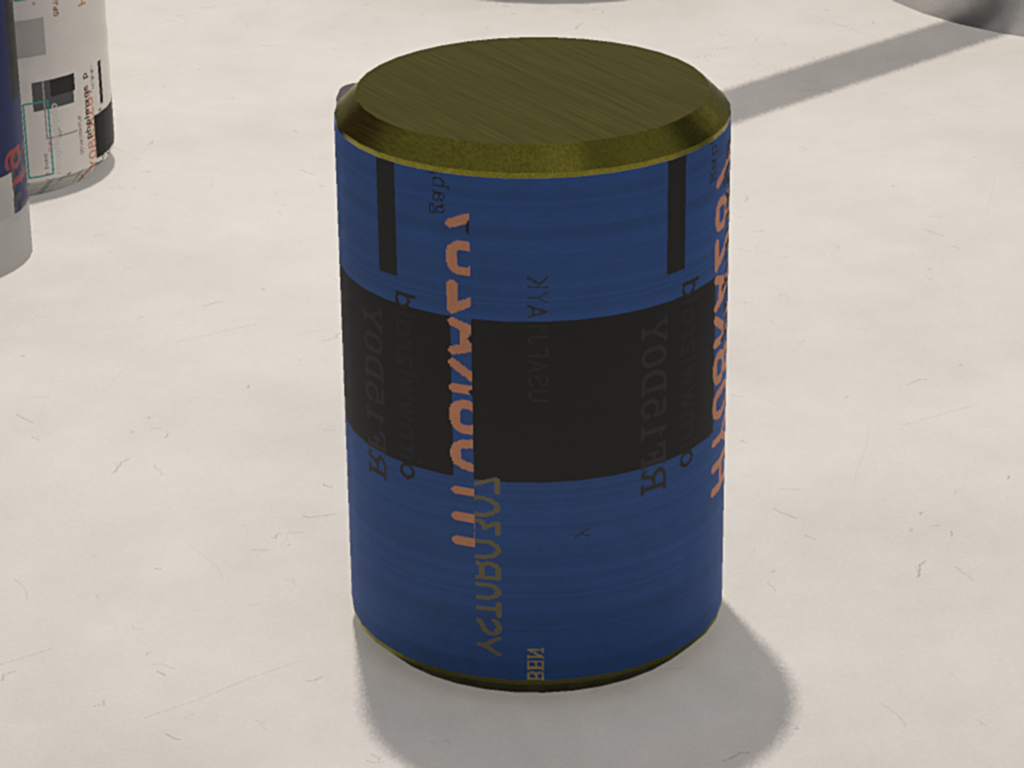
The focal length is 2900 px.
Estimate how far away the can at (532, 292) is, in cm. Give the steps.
True span ~ 12.7 cm
Edges: (532, 37), (532, 692)
Span in the image = 692 - 37 = 655 px
Depth = focal length * true span / span in the image = 2900 * 12.7 / 655 = 56.2 cm
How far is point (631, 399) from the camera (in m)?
0.530
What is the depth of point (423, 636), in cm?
55.2
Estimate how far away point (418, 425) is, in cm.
53.5
